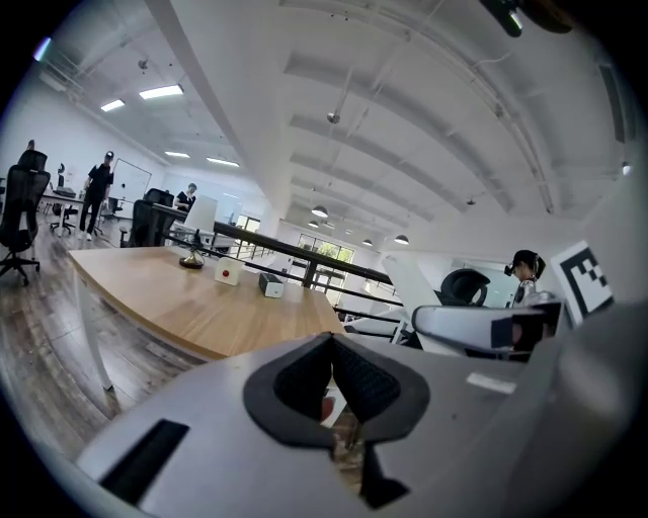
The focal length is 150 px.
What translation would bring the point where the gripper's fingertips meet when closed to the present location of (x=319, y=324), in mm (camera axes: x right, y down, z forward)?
(-34, 212, 481)

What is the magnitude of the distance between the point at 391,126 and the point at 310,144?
207.0cm

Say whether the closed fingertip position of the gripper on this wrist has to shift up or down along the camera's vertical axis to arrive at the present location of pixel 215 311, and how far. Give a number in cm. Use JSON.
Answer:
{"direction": "down", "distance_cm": 11.5}

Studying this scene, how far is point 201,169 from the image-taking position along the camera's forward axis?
3965 millimetres

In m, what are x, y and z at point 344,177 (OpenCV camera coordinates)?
(0.572, -2.480, 4.297)

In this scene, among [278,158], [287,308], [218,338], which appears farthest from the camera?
[278,158]

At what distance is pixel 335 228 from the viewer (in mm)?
6331

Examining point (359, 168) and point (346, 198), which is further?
point (346, 198)

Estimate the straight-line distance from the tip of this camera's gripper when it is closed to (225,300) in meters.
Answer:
0.564

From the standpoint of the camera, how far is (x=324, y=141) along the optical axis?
3181 mm

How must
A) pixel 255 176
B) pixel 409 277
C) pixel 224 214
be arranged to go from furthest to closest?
1. pixel 224 214
2. pixel 255 176
3. pixel 409 277

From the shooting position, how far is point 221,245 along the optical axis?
8.343ft

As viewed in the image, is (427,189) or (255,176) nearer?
(255,176)

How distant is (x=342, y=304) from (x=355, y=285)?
3.370ft

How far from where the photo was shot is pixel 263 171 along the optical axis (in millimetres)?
3056

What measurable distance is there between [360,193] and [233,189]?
4341 millimetres

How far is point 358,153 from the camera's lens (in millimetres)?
3284

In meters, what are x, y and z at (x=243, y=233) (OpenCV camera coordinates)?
(-0.628, -0.197, 1.074)

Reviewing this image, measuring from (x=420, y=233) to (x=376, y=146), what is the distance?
3.757 meters

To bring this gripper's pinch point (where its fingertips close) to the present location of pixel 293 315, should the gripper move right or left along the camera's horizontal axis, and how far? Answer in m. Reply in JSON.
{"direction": "left", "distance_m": 0.143}

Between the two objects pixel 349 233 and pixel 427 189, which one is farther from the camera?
pixel 349 233

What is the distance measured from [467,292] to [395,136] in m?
3.321

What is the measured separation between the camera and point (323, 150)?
3.518m

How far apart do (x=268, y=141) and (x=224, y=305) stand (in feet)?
11.054

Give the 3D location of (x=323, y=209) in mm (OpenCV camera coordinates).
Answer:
(-71, -1443, 4351)

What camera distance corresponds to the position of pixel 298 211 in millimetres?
6138

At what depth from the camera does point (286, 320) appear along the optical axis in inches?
21.08
